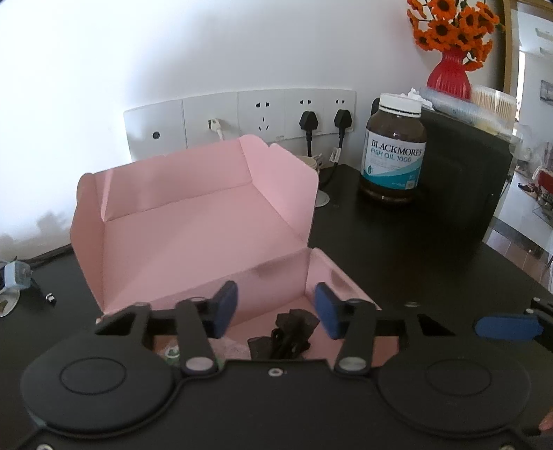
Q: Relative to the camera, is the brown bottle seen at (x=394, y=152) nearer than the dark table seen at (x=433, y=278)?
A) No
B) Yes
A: A
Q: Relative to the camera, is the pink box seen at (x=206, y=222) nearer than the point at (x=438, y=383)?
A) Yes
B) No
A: B
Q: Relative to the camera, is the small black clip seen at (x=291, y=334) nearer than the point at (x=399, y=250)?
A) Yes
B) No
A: A
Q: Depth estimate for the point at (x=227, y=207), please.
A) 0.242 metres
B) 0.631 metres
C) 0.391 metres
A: A
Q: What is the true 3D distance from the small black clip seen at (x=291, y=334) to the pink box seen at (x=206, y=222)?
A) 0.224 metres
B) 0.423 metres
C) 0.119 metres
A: C
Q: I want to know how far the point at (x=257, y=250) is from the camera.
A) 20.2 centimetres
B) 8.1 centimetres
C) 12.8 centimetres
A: A
